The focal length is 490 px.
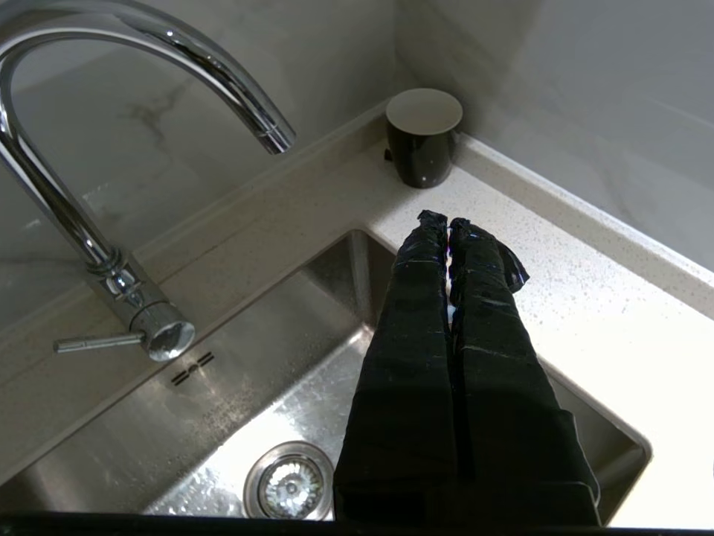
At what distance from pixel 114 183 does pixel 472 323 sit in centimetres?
46.4

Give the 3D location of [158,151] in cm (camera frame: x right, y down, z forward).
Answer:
(-19.1, -11.2, 48.5)

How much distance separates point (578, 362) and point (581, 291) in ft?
0.285

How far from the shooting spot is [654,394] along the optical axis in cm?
43.6

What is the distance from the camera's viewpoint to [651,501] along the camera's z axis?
1.252ft

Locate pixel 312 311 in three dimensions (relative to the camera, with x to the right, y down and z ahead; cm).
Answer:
(-5.6, 5.6, 62.6)

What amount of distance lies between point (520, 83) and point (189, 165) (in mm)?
363

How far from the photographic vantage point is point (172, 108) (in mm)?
470

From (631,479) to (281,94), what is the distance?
0.522 m

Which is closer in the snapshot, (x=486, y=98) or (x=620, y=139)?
(x=620, y=139)

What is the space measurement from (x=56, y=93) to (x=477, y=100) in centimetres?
42.0

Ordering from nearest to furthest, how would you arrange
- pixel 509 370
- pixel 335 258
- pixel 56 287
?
pixel 509 370 → pixel 56 287 → pixel 335 258

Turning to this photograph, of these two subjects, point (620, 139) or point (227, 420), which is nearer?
point (620, 139)

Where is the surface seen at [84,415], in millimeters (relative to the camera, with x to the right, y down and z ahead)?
(-258, 141, 478)

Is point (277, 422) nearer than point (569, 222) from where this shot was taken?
No

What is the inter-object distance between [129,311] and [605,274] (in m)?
0.485

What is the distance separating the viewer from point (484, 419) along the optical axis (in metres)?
0.073

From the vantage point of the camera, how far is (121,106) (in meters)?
0.439

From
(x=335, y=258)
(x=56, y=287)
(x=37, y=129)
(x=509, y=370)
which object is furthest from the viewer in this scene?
(x=335, y=258)

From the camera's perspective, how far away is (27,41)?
0.286 m

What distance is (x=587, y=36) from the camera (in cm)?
43.2

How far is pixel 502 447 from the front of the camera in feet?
0.226

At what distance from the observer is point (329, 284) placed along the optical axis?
0.620 m
